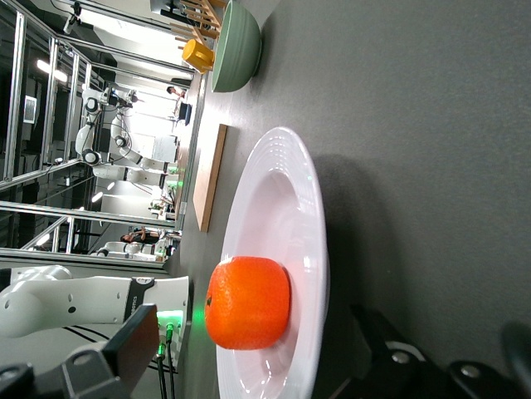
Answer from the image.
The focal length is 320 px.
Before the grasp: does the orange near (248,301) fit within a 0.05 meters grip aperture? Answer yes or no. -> no
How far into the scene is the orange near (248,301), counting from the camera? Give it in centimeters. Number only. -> 21.9
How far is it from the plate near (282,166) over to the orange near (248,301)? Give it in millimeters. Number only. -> 95
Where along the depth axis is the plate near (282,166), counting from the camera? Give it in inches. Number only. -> 8.7
